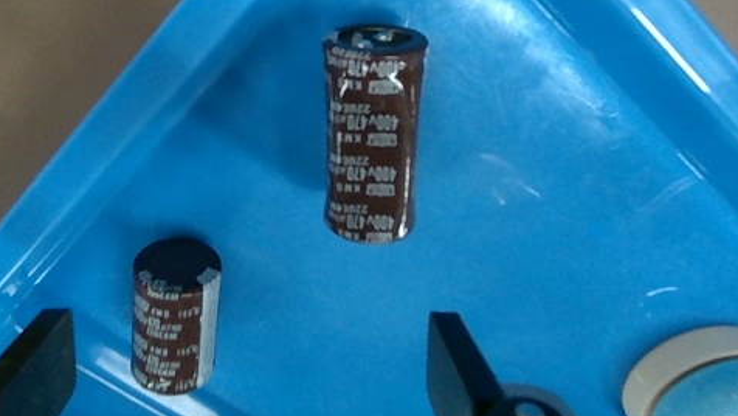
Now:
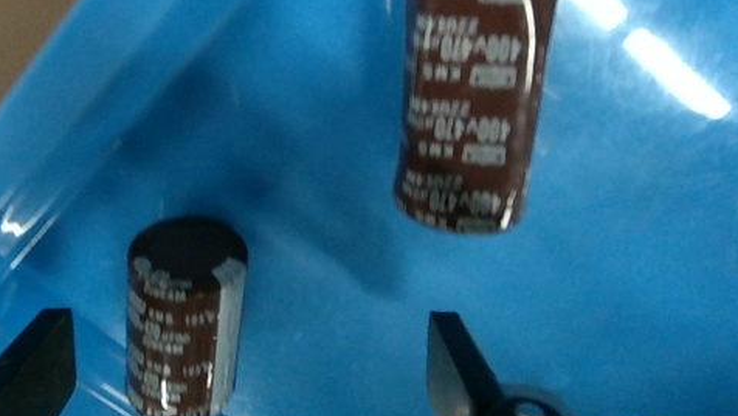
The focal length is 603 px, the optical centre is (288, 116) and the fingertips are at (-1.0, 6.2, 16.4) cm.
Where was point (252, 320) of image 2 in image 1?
[226, 313]
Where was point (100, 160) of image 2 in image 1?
[107, 199]
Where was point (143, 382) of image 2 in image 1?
[146, 363]
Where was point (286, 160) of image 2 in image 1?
[247, 194]
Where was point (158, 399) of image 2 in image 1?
[158, 375]
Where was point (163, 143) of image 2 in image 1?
[156, 185]
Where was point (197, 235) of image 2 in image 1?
[183, 251]
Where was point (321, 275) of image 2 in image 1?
[276, 277]
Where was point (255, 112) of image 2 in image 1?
[223, 160]
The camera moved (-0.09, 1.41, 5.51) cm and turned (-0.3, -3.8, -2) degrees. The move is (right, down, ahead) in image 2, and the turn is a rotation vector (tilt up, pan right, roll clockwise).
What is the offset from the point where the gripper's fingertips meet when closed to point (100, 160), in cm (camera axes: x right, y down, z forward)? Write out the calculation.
In image 1: (107, 199)
Lens distortion: small
Corrected for the turn = (107, 199) rotated by (0.3, 3.8, 2) degrees = (147, 189)
Parallax in x = 147 - 100 = 47 px
Pixels from centre = 147 - 288 = -141 px
Depth = (focal length * move right - pixels from centre * move ahead) / parallax = (603 * (-0.09) - (-141) * 5.51) / 47 = (-54.27 - (-776.91)) / 47 = 722.64 / 47 = 15.4 cm
Right of the camera = (x - centre x) * depth / focal length = (100 - 288) * 15.4 / 603 = -4.8 cm
Down from the camera = (y - centre y) * depth / focal length = (160 - 116) * 15.4 / 603 = 1.1 cm
From the fingertips = (right, down, depth) - fingertips = (-4.8, 1.1, 15.4) - (-1.0, 6.2, 16.4) = (-3.8, -5.1, -1.0) cm
Between the fingers? no
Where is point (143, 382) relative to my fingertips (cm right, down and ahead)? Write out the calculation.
In image 1: (146, 363)
Lens distortion: small
Corrected for the turn = (146, 363) rotated by (0.3, 3.8, 2) degrees = (180, 352)
Parallax in x = 180 - 143 = 37 px
Pixels from centre = 180 - 288 = -108 px
Depth = (focal length * move right - pixels from centre * move ahead) / parallax = (603 * (-0.09) - (-108) * 5.51) / 37 = (-54.27 - (-595.08)) / 37 = 540.81 / 37 = 14.6 cm
Right of the camera = (x - centre x) * depth / focal length = (143 - 288) * 14.6 / 603 = -3.5 cm
Down from the camera = (y - centre y) * depth / focal length = (382 - 116) * 14.6 / 603 = 6.4 cm
From the fingertips = (right, down, depth) - fingertips = (-3.5, 6.4, 14.6) - (-1.0, 6.2, 16.4) = (-2.5, 0.2, -1.8) cm
Between the fingers? maybe
